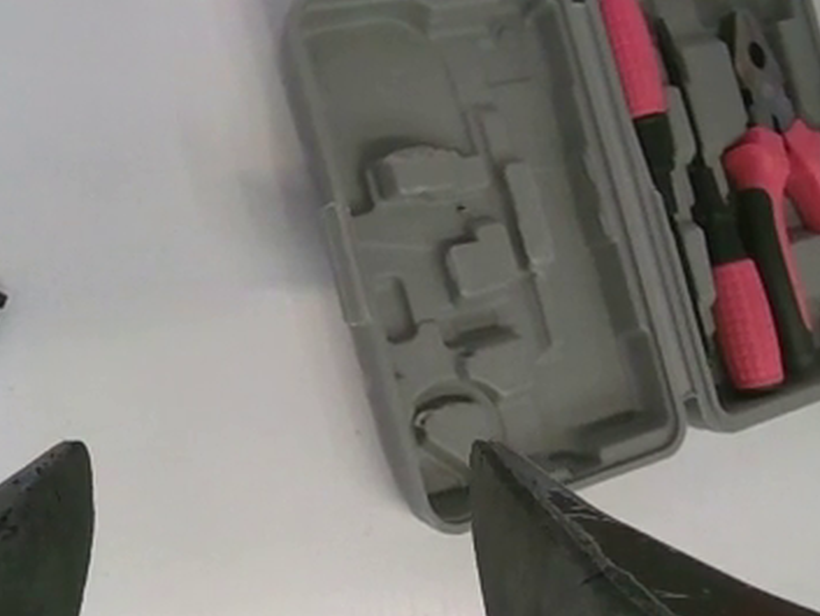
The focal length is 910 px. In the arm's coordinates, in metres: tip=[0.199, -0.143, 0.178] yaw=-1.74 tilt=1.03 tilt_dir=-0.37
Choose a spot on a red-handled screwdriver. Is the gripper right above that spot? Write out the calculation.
Red-handled screwdriver: at (742, 314)
Where the gripper would land: (127, 470)
Offset right in the picture ~ 0.247 m
Offset up in the picture ~ 0.062 m
Picture right, in the arm's axes = (cos(yaw), sin(yaw)) = (cos(-1.74), sin(-1.74)) = (-0.168, -0.986)
Picture up, in the arm's axes = (-sin(yaw), cos(yaw)) = (0.986, -0.168)
Move = offset right * picture right + offset up * picture up = 0.247 * (-0.168, -0.986) + 0.062 * (0.986, -0.168) = (0.020, -0.254) m
Goal = tip + move = (0.199, -0.143) + (0.020, -0.254) = (0.219, -0.397) m
Distance to move = sqrt(0.020**2 + (-0.254)**2) = 0.255 m
Lined up (within 0.02 m)? 0.255 >= 0.02, so no
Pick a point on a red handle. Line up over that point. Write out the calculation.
Red handle: at (809, 187)
Where the gripper would land: (127, 470)
Offset right in the picture ~ 0.292 m
Offset up in the picture ~ 0.121 m
Picture right, in the arm's axes = (cos(yaw), sin(yaw)) = (cos(-1.74), sin(-1.74)) = (-0.168, -0.986)
Picture up, in the arm's axes = (-sin(yaw), cos(yaw)) = (0.986, -0.168)
Move = offset right * picture right + offset up * picture up = 0.292 * (-0.168, -0.986) + 0.121 * (0.986, -0.168) = (0.070, -0.308) m
Goal = tip + move = (0.199, -0.143) + (0.070, -0.308) = (0.269, -0.451) m
Distance to move = sqrt(0.070**2 + (-0.308)**2) = 0.316 m
Already lined up (within 0.02 m)? 0.316 >= 0.02, so no
